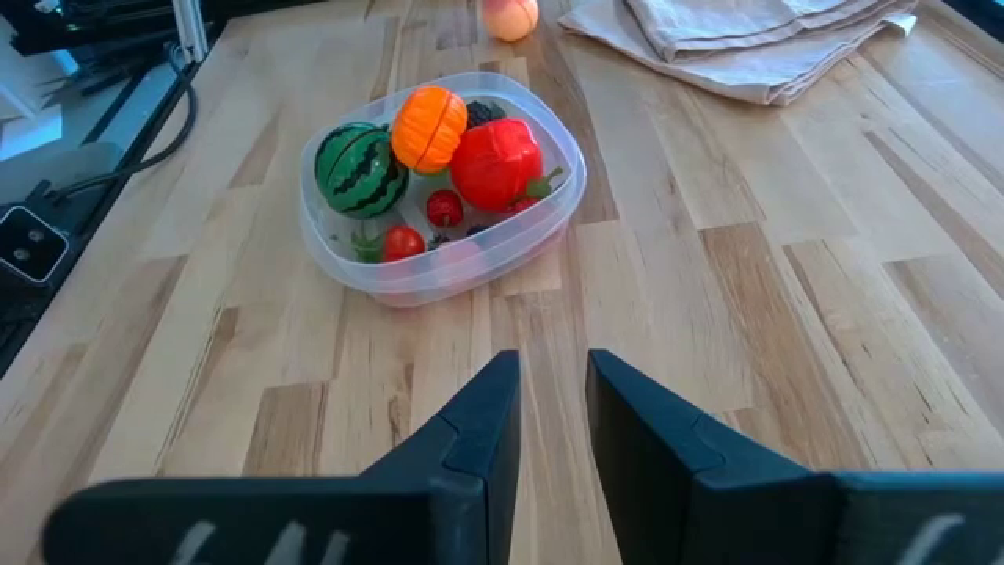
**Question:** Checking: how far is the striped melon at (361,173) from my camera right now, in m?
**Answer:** About 0.300 m

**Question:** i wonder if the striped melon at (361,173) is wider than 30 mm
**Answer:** Yes

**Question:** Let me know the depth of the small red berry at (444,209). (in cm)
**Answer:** About 31.4 cm

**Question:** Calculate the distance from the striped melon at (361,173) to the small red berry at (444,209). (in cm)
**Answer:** About 5.3 cm

